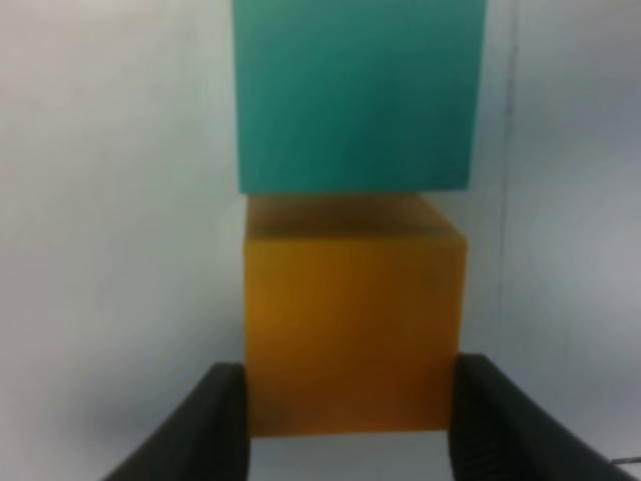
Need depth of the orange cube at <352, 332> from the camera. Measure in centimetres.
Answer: Around 10.7 centimetres.
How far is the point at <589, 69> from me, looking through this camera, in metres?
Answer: Around 0.139 metres.
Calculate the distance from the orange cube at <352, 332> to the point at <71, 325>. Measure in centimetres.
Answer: Around 7.0 centimetres.
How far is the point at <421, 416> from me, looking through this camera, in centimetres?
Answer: Around 11.4 centimetres.
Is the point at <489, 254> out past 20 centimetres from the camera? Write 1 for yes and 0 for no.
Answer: 0
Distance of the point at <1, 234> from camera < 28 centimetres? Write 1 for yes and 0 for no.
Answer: 1
